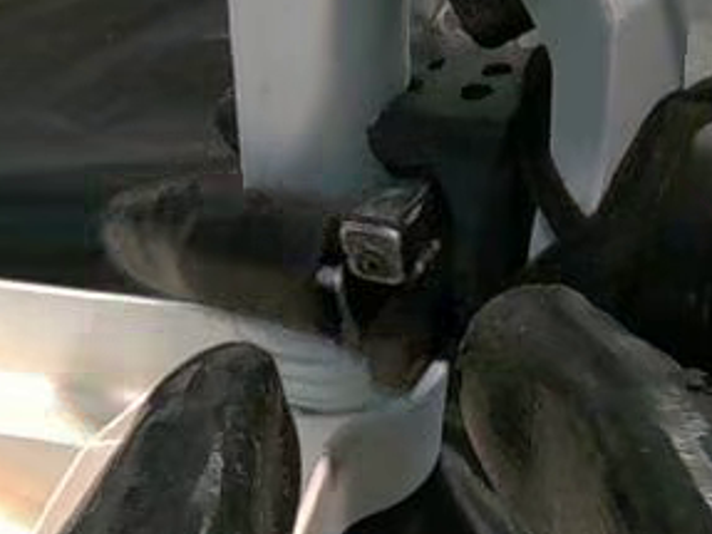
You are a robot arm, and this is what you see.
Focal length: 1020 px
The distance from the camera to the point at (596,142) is 174 millimetres.
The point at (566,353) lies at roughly 83 millimetres from the camera.
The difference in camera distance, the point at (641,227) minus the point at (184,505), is 108 millimetres.
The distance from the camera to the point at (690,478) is 67 millimetres.
